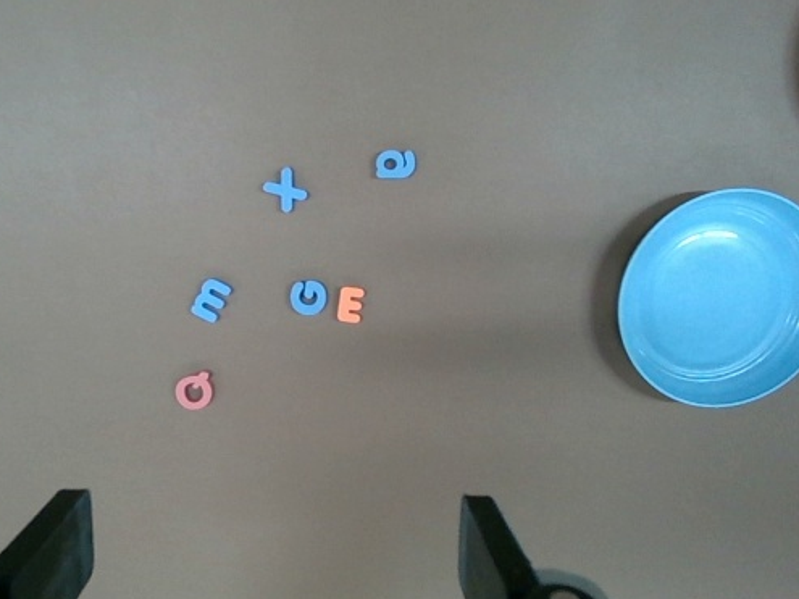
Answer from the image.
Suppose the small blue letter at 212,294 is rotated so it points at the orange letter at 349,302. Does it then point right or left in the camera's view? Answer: right
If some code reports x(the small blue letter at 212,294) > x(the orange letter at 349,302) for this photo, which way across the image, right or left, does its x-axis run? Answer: left
